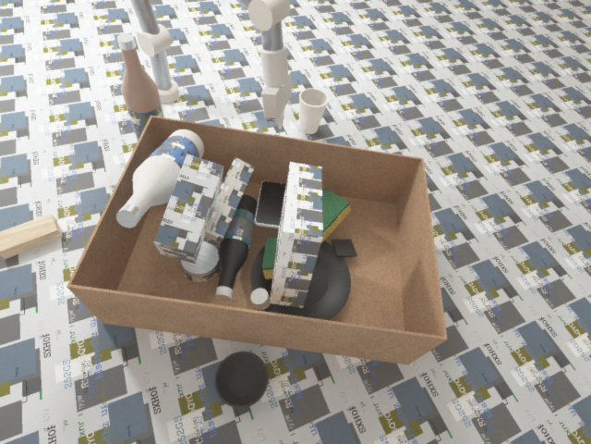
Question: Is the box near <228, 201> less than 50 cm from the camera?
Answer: No

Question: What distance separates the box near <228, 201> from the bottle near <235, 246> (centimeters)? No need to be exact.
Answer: 9 cm

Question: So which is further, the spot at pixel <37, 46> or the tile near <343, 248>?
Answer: The spot at pixel <37, 46>

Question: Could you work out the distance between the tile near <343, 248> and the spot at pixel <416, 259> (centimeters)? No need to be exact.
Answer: 16 cm

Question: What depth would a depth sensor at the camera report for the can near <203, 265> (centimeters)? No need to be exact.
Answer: 75 cm

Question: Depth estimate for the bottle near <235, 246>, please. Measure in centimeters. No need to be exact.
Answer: 73 cm

